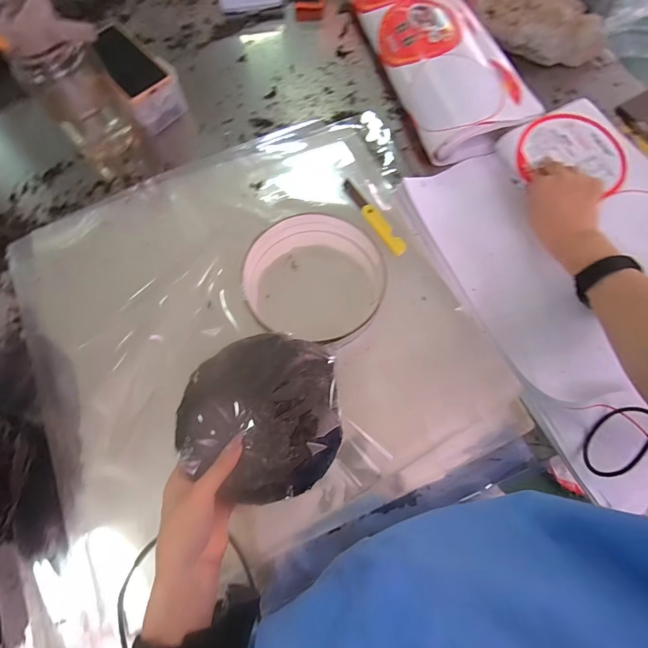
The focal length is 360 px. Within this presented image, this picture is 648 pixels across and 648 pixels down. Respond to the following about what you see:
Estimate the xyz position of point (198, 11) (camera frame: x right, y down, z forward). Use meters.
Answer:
(-0.251, -0.623, 0.713)

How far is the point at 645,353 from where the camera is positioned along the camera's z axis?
346 millimetres

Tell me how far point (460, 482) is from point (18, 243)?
0.697 m

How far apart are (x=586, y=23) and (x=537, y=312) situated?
543 mm

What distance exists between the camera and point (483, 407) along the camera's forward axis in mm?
465

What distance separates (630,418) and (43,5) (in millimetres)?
857

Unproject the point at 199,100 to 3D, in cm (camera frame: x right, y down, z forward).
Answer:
(-22.2, -40.0, 63.8)

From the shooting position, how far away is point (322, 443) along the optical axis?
38.1cm

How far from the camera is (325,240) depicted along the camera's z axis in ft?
1.642

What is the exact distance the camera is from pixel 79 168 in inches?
22.97

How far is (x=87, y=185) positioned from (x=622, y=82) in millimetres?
941

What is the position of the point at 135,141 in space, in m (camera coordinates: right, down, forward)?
(-0.313, -0.304, 0.594)

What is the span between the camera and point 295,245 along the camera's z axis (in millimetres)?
501

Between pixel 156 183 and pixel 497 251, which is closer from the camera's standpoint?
pixel 497 251

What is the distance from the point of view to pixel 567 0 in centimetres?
62.5

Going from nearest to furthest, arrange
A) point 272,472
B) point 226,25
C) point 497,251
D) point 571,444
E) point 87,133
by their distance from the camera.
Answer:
point 272,472, point 571,444, point 497,251, point 87,133, point 226,25

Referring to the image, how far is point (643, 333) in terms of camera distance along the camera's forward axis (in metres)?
0.350

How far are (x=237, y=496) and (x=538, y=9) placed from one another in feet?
2.924

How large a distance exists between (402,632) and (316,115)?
2.245 ft

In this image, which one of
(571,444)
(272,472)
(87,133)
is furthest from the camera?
(87,133)

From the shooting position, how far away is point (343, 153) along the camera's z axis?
1.900 ft

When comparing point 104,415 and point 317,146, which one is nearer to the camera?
point 104,415

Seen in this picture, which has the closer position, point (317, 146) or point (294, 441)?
point (294, 441)
